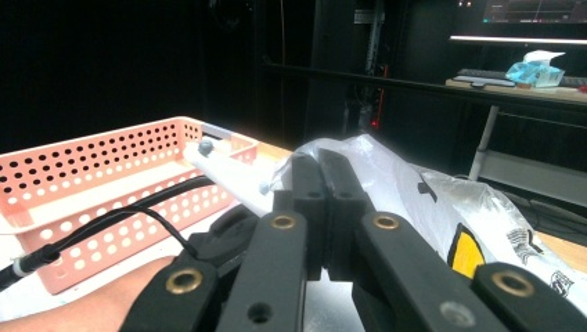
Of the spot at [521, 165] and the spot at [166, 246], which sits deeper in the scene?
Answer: The spot at [521, 165].
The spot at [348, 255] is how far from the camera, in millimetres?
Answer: 82 millimetres.
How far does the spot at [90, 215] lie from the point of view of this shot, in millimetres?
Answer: 283 millimetres.
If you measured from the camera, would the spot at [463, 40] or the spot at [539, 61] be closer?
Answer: The spot at [539, 61].
